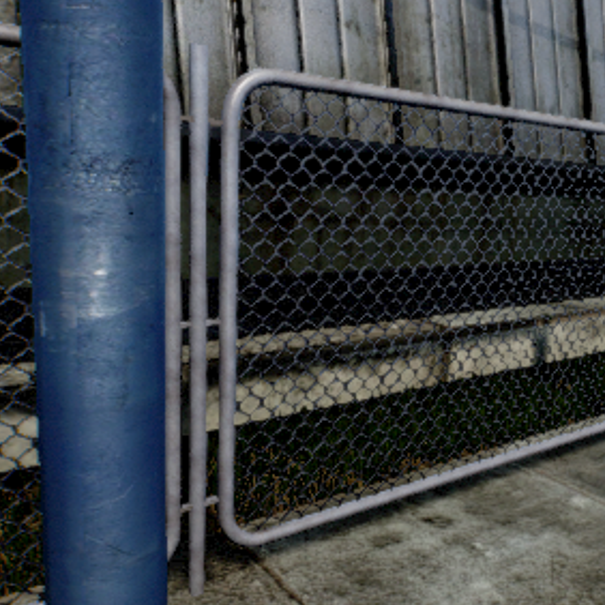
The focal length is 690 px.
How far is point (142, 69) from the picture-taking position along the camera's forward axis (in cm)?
172

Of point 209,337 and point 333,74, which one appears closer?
point 209,337

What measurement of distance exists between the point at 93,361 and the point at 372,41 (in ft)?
16.8

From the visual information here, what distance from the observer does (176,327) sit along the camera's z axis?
2.76 meters

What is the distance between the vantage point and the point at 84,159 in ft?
5.57

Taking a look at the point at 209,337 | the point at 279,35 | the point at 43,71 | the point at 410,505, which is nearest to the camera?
the point at 43,71

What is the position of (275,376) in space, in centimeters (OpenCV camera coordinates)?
(-15, 53, 506)

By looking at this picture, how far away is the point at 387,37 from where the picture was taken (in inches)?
245

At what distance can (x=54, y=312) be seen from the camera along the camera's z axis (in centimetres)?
179

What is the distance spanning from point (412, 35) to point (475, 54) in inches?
32.1

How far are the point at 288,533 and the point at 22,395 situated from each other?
1881 millimetres

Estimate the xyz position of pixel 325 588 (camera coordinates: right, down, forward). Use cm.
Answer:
(12, 126, 305)

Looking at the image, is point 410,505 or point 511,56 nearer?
point 410,505

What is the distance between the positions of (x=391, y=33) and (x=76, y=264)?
17.0ft

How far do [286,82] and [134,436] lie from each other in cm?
157

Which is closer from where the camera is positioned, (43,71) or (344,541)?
(43,71)

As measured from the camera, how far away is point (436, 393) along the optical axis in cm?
569

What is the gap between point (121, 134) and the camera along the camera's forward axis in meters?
1.71

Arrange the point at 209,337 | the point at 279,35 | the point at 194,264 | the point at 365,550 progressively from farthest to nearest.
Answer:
the point at 279,35, the point at 209,337, the point at 365,550, the point at 194,264

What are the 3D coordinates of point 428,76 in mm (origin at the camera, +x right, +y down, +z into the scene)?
(1224, -2162, 6460)

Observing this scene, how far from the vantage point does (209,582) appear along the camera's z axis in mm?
3141

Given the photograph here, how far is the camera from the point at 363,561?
3252 millimetres

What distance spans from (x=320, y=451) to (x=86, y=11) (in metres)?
3.63
